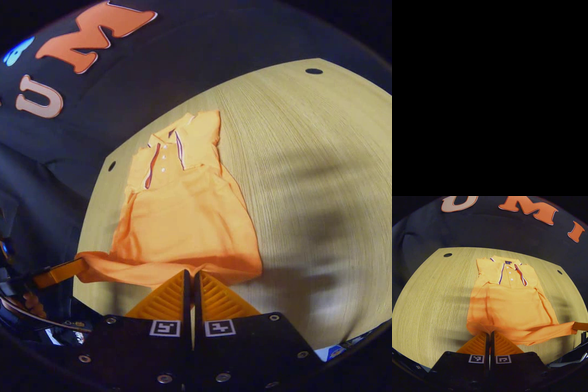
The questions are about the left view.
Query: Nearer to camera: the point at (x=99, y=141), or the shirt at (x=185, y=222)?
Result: shirt at (x=185, y=222)
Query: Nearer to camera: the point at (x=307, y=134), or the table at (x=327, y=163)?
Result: table at (x=327, y=163)
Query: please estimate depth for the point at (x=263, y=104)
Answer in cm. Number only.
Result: 29.1
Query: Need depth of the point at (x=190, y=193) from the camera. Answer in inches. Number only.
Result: 11.0
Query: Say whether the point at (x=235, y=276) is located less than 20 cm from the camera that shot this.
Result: yes
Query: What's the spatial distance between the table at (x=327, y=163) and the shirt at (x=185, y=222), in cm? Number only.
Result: 21.7
